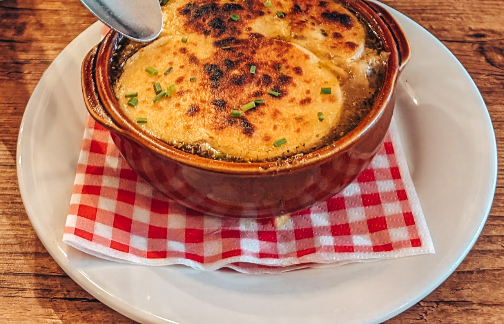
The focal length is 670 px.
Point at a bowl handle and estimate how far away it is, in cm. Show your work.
Pixel: (93, 93)
Endpoints: (86, 55), (107, 128)
Size in the image = √((107 − 86)² + (128 − 55)²) = 76 px
Real size ≈ 3.4 cm
Depth = focal length × real size / size in the image = 670 × 3.4 / 76 = 30.0 cm
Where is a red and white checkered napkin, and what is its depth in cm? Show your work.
Pixel: (242, 243)
Endpoints: (68, 212), (426, 225)
Size in the image = √((426 − 68)² + (225 − 212)²) = 358 px
Real size ≈ 17.1 cm
Depth = focal length × real size / size in the image = 670 × 17.1 / 358 = 32.0 cm
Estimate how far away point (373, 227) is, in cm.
31.7
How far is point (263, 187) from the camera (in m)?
0.28
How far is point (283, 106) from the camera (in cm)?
29.6
